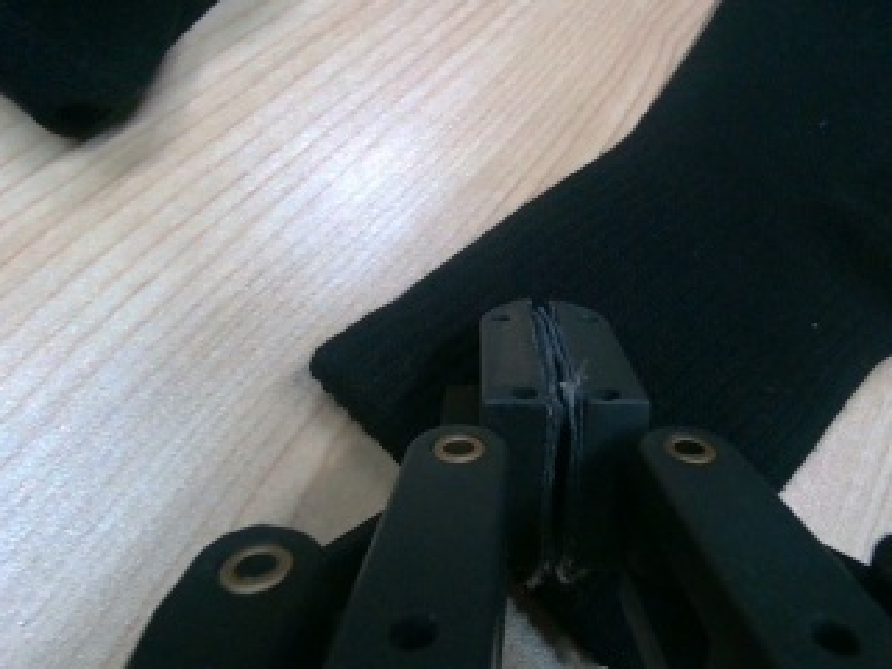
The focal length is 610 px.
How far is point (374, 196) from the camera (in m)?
0.126
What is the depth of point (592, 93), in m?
0.152
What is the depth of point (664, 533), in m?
0.063
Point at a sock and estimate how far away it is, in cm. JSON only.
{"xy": [751, 235], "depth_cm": 13.7}
